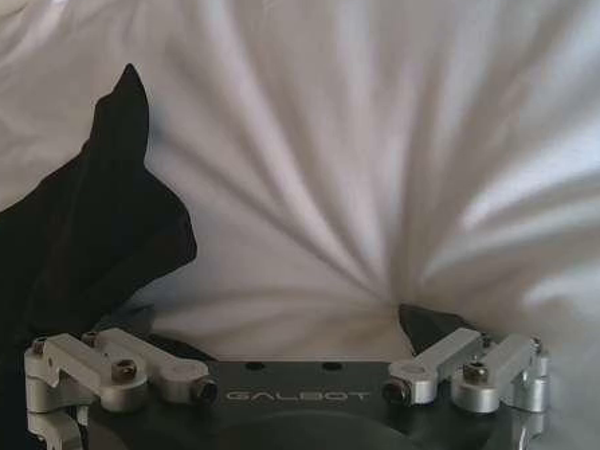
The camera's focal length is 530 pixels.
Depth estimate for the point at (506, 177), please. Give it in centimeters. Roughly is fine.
19 centimeters
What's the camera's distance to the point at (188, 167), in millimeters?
255 millimeters
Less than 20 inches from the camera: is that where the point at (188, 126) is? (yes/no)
Yes
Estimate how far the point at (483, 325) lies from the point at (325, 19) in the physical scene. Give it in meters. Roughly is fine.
0.16 meters
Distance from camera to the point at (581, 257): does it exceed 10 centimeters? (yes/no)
Yes
